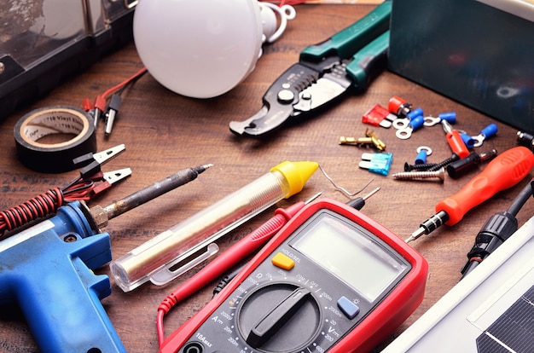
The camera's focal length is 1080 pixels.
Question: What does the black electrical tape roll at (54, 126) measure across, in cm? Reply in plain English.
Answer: My estimate is 5.2 centimetres.

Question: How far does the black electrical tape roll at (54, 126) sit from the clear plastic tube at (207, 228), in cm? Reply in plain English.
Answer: Estimated: 14.4 centimetres.

